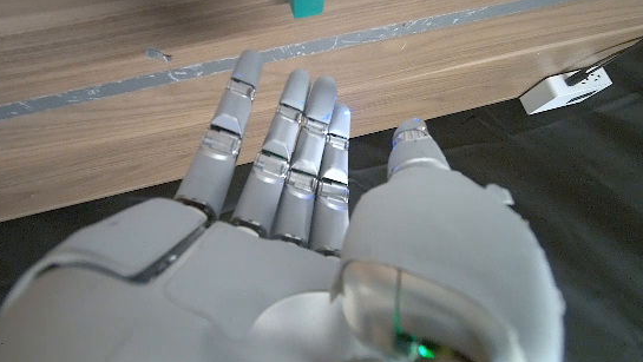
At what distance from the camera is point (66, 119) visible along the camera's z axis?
0.901 ft

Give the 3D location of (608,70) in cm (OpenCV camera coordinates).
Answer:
(62.1, -22.3, 60.3)

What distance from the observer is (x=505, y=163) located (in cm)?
58.3

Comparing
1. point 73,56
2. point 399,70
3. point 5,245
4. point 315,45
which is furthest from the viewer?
point 5,245

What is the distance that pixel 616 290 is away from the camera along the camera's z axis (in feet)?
1.690

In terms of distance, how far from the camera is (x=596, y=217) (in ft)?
1.816

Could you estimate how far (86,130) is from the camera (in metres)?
0.299

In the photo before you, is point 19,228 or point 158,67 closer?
point 158,67

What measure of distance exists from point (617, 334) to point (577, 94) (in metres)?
0.426

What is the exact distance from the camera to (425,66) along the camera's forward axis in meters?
0.393

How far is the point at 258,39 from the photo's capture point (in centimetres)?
25.8

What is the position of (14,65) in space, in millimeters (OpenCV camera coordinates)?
(-257, -89, 206)

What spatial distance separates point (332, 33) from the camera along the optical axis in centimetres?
28.1

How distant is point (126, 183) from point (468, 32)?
0.575 m

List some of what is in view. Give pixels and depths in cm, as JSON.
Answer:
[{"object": "white box", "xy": [568, 89], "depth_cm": 56.0}]

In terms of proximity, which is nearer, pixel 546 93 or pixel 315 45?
pixel 315 45

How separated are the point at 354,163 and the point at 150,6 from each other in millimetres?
395

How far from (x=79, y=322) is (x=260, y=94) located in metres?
0.321
